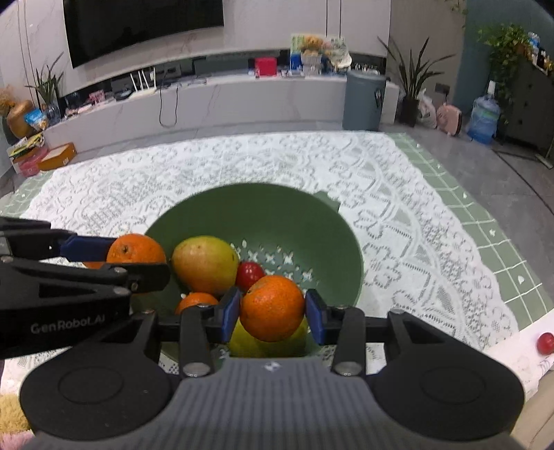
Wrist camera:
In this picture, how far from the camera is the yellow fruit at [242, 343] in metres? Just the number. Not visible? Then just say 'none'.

0.184

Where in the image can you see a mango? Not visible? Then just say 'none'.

[204, 263]

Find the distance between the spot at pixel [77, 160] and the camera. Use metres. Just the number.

1.504

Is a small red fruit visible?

Yes

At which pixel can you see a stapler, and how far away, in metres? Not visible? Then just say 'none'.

none

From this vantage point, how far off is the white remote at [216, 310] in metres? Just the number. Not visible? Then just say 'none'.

none

